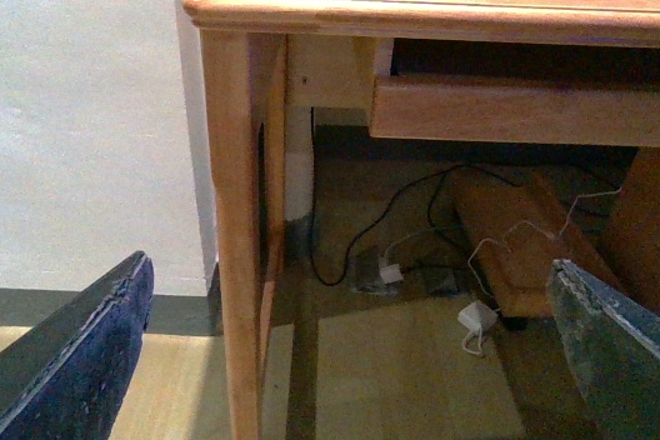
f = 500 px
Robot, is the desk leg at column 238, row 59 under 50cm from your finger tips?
yes

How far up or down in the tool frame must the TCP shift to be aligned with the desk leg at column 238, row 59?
down by 4.7cm

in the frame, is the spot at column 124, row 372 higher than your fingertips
no

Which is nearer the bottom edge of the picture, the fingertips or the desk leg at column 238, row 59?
the fingertips

